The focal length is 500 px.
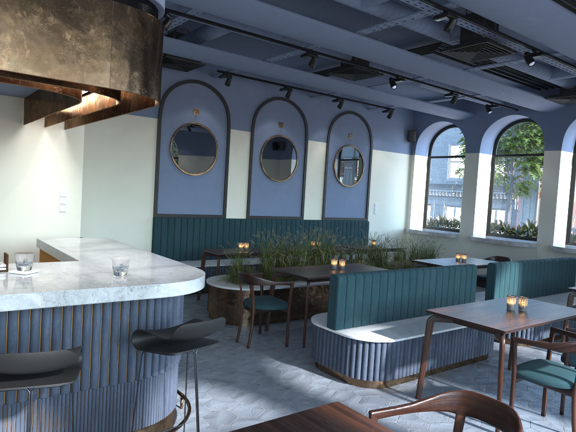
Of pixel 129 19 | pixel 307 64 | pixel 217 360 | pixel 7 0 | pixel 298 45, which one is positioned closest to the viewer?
pixel 7 0

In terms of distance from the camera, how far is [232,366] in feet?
15.4

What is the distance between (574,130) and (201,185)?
21.9 ft

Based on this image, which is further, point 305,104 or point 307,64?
point 305,104

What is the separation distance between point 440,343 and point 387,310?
58 cm

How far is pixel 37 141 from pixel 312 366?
3692mm

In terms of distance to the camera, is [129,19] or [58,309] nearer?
[58,309]

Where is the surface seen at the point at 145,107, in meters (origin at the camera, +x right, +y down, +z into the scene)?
(-1.02, -0.78, 3.58)

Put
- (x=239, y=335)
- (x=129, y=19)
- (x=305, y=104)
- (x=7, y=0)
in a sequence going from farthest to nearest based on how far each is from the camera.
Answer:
(x=305, y=104), (x=239, y=335), (x=129, y=19), (x=7, y=0)

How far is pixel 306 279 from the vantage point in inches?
212

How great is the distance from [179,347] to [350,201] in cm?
797

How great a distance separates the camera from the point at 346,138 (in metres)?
10.2

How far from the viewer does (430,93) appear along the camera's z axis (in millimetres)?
10470

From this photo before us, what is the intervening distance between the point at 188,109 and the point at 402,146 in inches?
208

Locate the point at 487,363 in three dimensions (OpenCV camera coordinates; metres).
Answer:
(2.09, 1.54, 5.22)

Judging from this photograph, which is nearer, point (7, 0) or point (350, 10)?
point (7, 0)

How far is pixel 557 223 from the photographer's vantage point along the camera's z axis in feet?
29.3

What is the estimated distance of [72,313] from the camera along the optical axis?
110 inches

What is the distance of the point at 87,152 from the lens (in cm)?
714

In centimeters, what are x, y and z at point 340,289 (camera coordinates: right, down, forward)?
(47, 66, 446)

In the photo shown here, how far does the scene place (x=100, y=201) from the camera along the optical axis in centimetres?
730

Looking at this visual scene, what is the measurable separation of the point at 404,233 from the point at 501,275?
542 cm

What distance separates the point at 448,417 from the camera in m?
3.86
